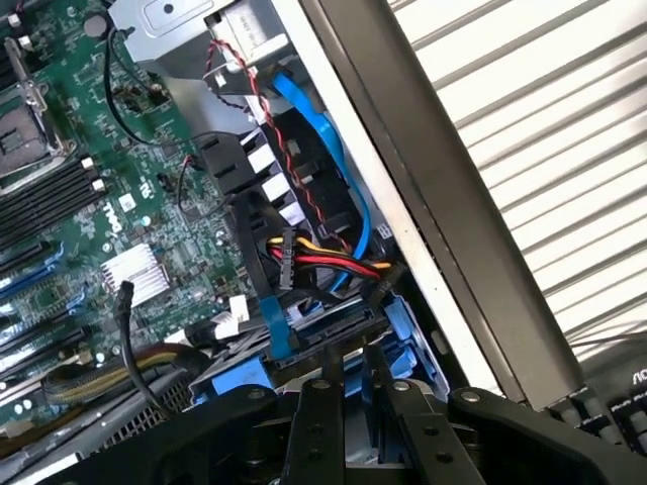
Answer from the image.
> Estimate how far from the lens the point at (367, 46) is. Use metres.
0.175 m.
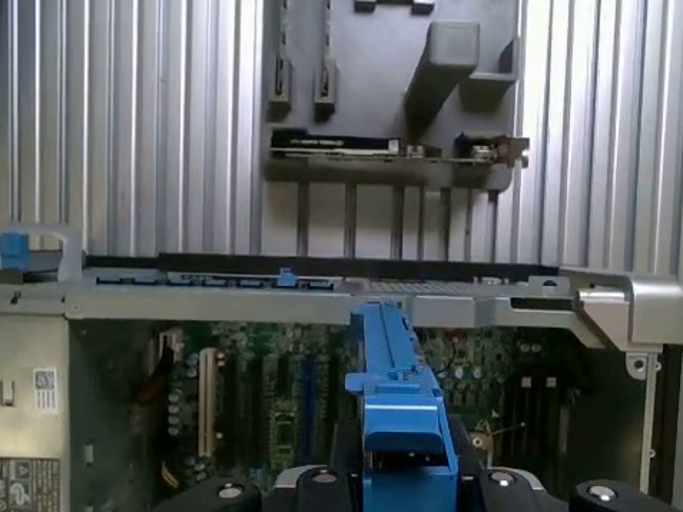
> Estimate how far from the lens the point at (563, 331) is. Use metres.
0.457 m.
